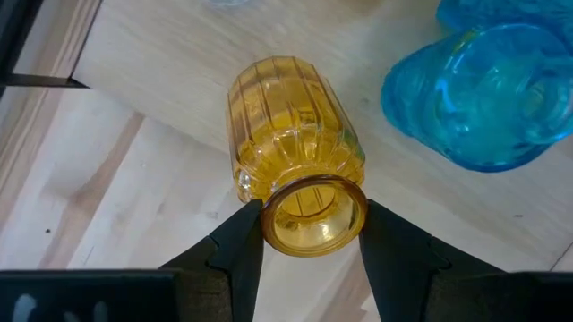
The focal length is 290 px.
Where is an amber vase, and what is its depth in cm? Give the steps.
Location: (294, 147)
Endpoints: (236, 183), (354, 130)
Apparent span = sqrt((354 - 236)^2 + (183 - 130)^2) = 129 px
Actual span ≈ 5.1 cm
Distance from the camera = focal length * actual span / apparent span = 290 * 5.1 / 129 = 11.5 cm
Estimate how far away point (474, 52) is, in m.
0.119
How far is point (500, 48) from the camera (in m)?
0.115
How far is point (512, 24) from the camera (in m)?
0.118
